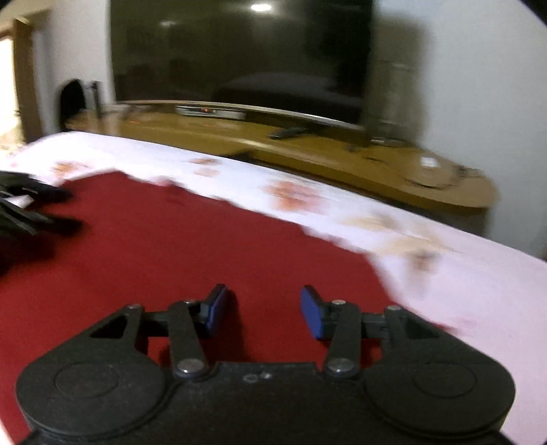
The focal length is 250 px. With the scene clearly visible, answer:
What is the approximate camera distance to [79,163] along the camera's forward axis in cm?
33.5

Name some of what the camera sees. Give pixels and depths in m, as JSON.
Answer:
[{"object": "dark television", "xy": [239, 55], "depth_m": 0.634}, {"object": "wooden TV stand", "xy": [308, 151], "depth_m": 0.622}]

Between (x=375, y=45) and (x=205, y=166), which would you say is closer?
(x=205, y=166)

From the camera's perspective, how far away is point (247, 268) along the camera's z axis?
6.44 inches

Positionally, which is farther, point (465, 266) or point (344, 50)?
point (344, 50)

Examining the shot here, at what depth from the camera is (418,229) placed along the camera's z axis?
24.6cm

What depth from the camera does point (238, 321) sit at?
131 millimetres

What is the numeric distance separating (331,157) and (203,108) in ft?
1.63

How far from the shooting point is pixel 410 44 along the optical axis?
57.9 cm

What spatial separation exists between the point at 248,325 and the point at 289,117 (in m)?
0.71

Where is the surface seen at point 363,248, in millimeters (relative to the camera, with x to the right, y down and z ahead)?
(83, 11, 220)

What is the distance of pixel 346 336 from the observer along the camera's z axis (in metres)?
0.07

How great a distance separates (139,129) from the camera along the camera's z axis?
30.38 inches

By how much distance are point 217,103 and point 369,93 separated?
0.49 m

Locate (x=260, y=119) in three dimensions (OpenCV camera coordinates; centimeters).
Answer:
(-3.4, -37.1, 76.0)

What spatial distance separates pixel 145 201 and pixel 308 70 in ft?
1.95

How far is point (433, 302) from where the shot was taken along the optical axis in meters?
0.18

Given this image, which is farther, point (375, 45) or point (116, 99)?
point (116, 99)
